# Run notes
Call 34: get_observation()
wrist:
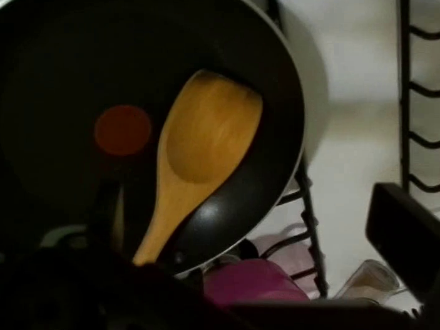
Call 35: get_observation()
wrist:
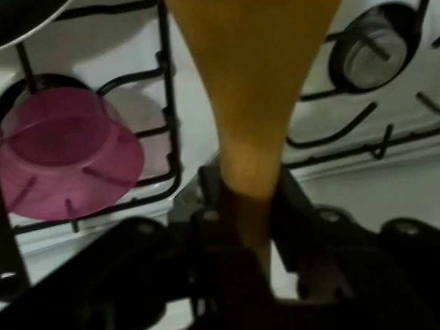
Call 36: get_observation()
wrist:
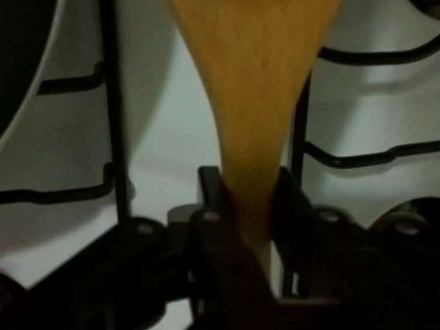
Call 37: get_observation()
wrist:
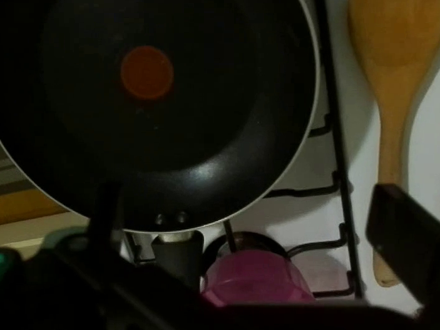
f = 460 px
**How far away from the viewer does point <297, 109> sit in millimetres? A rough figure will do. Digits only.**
357

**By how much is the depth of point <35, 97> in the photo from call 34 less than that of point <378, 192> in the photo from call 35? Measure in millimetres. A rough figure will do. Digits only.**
235

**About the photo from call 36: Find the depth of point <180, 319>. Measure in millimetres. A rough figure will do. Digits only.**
315

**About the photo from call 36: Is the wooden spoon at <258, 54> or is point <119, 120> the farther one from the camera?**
point <119, 120>

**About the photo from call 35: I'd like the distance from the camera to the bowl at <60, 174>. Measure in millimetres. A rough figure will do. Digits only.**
389

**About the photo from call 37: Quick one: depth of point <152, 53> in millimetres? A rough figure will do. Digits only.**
369

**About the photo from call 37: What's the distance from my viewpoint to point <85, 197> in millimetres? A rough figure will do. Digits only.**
401

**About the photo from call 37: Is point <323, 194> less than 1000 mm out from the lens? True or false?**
true

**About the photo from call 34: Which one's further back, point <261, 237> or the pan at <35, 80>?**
point <261, 237>

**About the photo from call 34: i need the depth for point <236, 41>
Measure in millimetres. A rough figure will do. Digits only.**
323

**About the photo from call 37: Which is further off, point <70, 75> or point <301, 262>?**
point <301, 262>

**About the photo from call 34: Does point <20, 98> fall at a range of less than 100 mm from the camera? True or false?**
false

